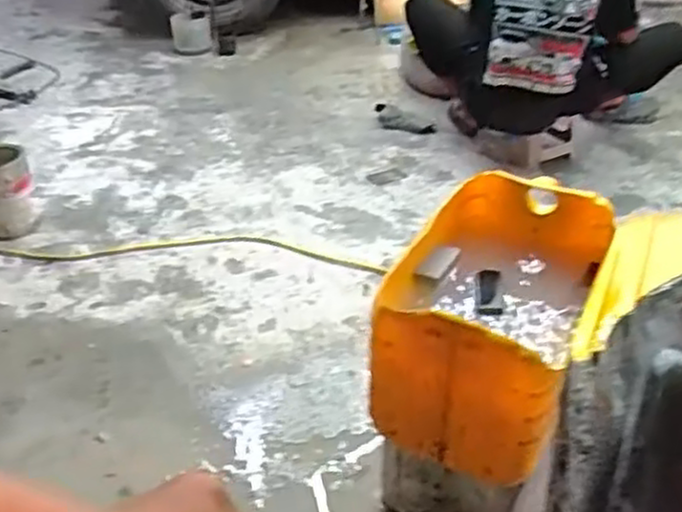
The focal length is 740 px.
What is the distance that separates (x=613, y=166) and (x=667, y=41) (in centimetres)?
40.8

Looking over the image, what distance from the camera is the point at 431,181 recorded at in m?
2.268

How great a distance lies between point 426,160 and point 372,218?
1.322 ft

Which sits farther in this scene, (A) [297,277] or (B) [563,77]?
(B) [563,77]

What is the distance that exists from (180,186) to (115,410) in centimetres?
95.6

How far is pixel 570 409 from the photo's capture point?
26.94 inches

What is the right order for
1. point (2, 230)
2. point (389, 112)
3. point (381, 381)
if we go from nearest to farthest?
1. point (381, 381)
2. point (2, 230)
3. point (389, 112)

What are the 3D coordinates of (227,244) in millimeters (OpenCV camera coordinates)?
(-303, -32, 1995)

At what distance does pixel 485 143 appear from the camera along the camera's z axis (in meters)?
2.427

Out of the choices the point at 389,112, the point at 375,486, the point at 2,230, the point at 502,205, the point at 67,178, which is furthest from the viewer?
the point at 389,112

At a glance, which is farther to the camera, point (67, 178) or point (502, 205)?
point (67, 178)

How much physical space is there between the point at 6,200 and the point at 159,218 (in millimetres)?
403

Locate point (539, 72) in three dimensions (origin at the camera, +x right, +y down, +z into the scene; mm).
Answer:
(565, -524, 2097)

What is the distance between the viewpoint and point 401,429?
0.965 meters

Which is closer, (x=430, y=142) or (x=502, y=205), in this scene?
(x=502, y=205)

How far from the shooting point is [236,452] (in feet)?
4.545

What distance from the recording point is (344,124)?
2680 mm

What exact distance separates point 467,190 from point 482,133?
133.4 cm

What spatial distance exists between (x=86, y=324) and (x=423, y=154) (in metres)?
1.226

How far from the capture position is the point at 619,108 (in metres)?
2.708

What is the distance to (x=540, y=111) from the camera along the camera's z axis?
2205 millimetres

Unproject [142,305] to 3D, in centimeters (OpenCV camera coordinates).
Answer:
(-47.9, 11.9, 180.4)

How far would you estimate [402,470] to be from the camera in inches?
47.68
